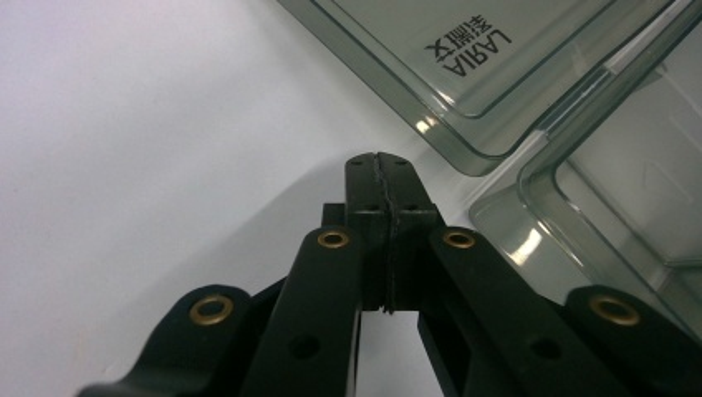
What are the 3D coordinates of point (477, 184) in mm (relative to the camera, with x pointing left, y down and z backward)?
(-42, -4, -119)

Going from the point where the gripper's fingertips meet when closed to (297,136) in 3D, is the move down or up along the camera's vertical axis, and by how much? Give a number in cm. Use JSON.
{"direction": "up", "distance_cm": 2.6}

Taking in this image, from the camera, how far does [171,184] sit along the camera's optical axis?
0.101 m

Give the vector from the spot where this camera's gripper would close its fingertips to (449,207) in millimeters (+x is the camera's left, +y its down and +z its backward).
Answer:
(-21, -4, -3)

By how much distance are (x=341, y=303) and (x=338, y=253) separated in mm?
15

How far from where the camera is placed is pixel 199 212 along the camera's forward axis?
101mm

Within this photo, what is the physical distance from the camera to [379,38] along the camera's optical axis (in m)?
0.111

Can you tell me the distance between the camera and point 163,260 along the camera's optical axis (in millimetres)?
96

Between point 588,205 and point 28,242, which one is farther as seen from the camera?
point 588,205

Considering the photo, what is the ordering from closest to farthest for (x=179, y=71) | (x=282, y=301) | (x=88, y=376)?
(x=282, y=301), (x=88, y=376), (x=179, y=71)

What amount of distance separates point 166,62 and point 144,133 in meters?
0.024

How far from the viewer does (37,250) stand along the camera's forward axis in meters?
0.091

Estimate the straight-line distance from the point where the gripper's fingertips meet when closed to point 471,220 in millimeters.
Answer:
28

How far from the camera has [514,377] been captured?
4.6cm

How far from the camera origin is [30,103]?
100mm

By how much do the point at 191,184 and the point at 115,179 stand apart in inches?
0.80

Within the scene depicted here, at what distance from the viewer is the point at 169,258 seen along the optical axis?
0.096 metres

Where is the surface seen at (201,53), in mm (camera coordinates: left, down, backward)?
(47, -45, -112)

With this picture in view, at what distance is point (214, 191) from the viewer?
0.337 feet

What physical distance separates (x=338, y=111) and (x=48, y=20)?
0.090 metres

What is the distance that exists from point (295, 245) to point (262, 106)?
0.146 ft

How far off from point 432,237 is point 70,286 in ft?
0.299

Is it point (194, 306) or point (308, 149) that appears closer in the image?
point (194, 306)

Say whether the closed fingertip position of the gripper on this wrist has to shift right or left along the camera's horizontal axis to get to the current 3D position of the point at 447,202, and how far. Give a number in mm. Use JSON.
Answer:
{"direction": "right", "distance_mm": 21}

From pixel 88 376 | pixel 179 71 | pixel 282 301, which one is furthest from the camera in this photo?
pixel 179 71

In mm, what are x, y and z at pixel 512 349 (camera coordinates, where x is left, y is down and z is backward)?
(-23, 21, -49)

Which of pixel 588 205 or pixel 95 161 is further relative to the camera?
pixel 588 205
